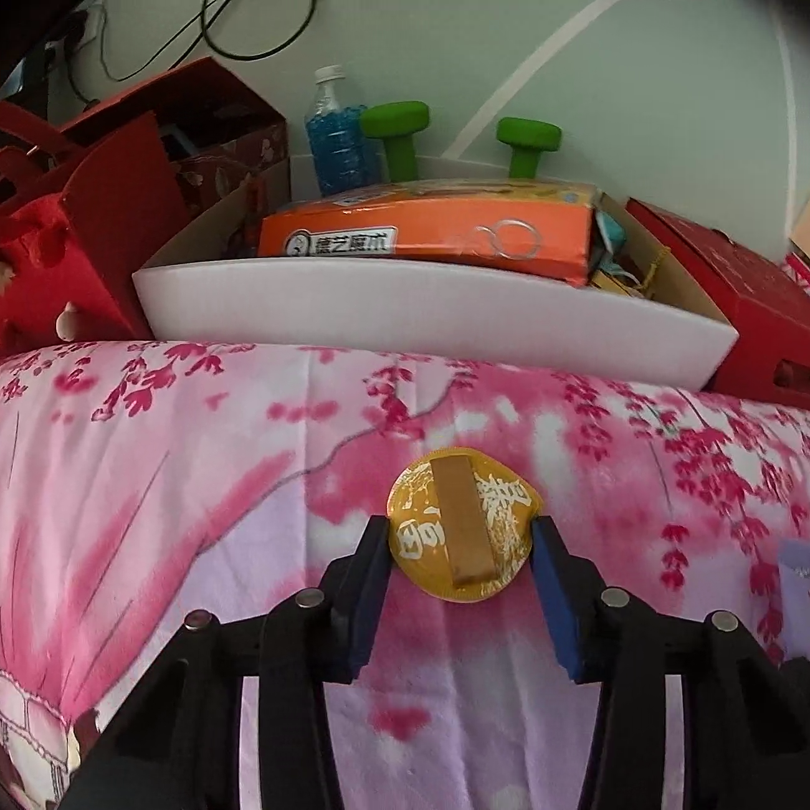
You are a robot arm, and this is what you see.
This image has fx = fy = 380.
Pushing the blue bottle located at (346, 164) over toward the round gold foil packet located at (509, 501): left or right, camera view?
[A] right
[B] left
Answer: [A]
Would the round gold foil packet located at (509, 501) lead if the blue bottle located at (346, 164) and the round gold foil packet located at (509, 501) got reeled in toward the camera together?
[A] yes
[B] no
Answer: [A]
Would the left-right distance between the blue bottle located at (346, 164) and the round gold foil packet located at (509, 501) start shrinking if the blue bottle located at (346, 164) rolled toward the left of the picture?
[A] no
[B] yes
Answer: [A]
